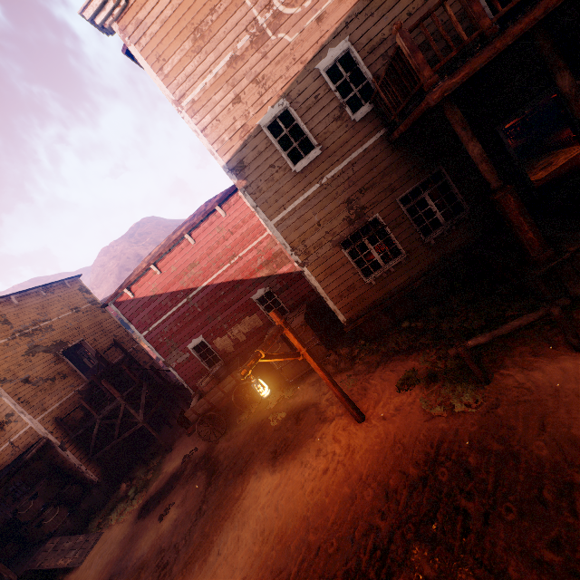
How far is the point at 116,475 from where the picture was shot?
1434 centimetres

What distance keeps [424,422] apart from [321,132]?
744 centimetres

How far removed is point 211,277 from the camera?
12.4m

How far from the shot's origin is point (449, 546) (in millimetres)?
3820

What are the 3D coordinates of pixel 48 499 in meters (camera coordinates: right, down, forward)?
(-10.18, 8.85, 12.23)

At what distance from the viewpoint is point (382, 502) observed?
16.1 ft

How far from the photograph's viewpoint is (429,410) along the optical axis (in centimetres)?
580

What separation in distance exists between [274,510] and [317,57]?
35.7ft

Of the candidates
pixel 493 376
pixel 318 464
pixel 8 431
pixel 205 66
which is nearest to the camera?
pixel 493 376

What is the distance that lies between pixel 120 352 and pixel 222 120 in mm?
16882

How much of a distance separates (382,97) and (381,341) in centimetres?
658

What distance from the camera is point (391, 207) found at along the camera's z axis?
822cm

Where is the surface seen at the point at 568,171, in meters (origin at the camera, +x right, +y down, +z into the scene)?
(7.78, -3.30, 8.09)

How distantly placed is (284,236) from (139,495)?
38.7 feet

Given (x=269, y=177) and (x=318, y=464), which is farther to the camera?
(x=269, y=177)

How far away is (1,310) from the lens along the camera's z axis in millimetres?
14828

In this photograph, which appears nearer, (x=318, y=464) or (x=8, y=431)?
(x=318, y=464)

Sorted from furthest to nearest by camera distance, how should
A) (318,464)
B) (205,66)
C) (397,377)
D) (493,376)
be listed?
(205,66) > (397,377) > (318,464) > (493,376)

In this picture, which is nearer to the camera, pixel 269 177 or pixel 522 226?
pixel 522 226

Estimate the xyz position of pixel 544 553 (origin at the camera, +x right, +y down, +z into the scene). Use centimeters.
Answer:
(281, 291, 321)

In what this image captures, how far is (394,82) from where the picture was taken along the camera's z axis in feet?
18.8

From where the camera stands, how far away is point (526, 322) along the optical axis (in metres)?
4.92

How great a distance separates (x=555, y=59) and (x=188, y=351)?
47.0ft
